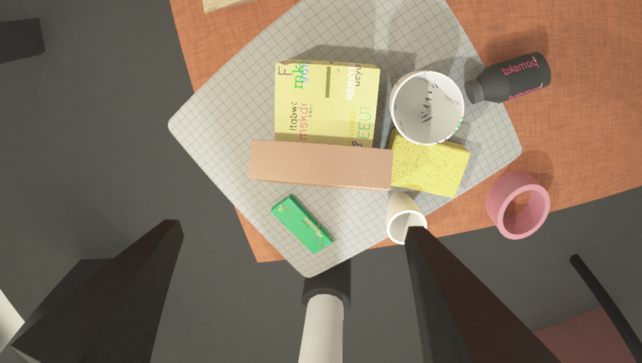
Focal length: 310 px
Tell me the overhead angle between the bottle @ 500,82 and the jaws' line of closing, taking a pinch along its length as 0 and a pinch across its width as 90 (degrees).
25°.
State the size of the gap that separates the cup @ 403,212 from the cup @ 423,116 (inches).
3 inches.
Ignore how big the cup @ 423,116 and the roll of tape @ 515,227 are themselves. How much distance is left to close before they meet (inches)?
6 inches.
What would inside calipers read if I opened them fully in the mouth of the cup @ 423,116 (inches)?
3 inches.
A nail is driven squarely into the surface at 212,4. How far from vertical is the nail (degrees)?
24°.
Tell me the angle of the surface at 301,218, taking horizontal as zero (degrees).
1°.
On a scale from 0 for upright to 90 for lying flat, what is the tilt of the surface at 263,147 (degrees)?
62°.
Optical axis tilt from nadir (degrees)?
26°.
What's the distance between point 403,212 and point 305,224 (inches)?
6 inches.
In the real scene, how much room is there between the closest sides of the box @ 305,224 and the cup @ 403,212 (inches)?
4 inches.
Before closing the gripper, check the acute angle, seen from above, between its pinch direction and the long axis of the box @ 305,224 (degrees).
49°.
